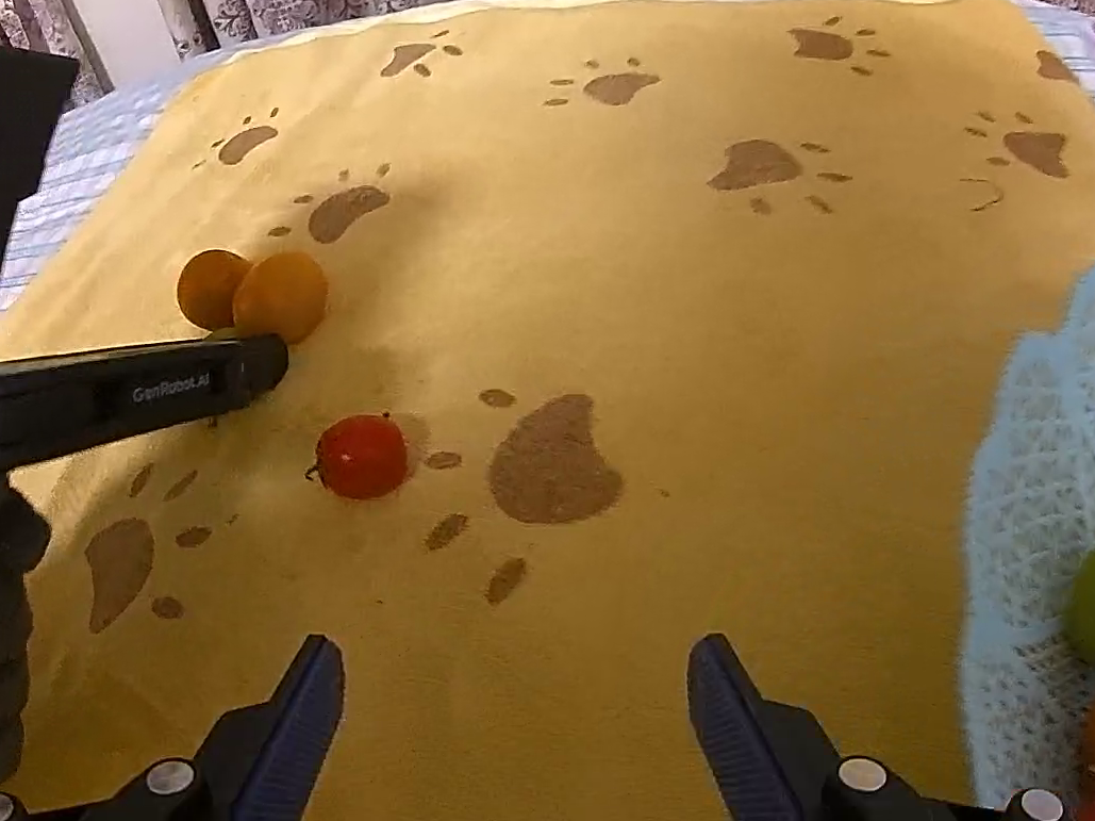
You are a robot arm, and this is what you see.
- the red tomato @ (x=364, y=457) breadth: 1.1 inches
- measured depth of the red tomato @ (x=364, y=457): 7.4 inches
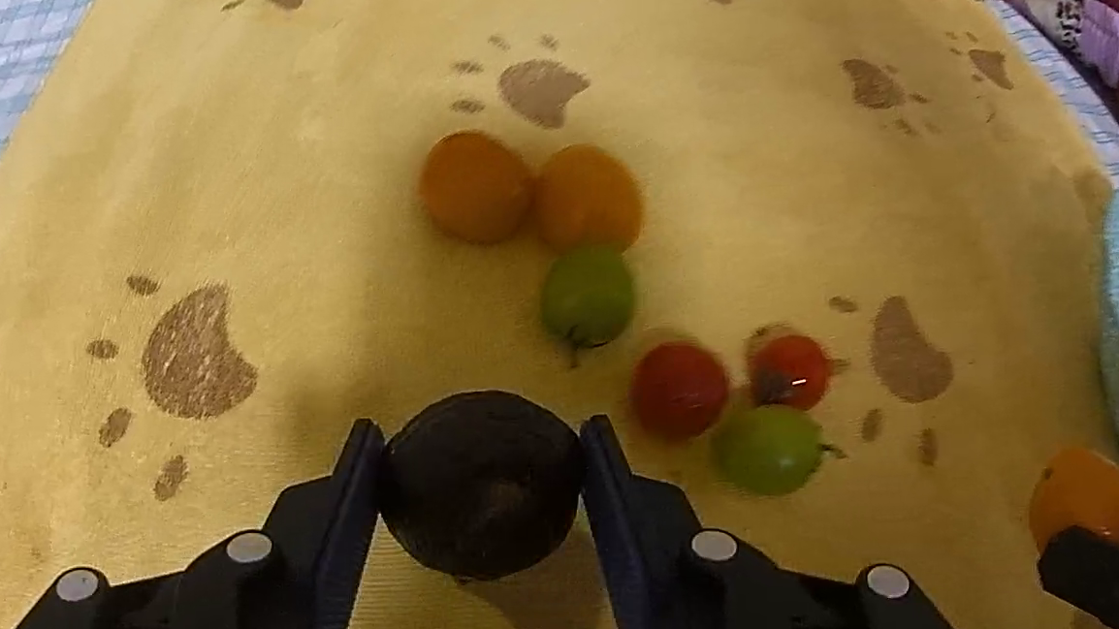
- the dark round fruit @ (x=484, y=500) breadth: 1.5 inches
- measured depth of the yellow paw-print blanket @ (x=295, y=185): 8.0 inches
